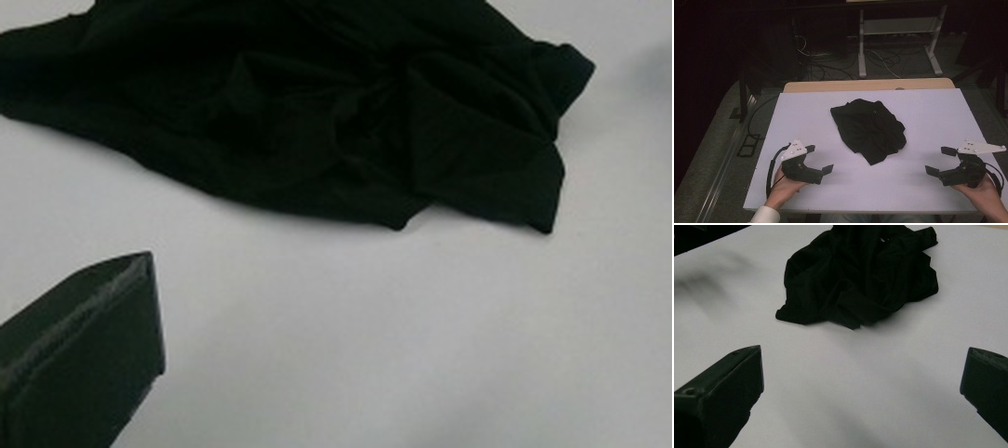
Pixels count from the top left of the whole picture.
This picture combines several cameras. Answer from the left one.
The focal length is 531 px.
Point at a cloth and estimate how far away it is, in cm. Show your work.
Position in the image: (295, 78)
Endpoints: (0, 34), (563, 111)
Size in the image = √((563 − 0)² + (111 − 34)²) = 568 px
Physical size ≈ 28.6 cm
Distance = focal length × physical size / size in the image = 531 × 28.6 / 568 = 26.7 cm
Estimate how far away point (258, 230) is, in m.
0.23
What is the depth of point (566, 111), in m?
0.31
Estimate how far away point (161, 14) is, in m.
0.25
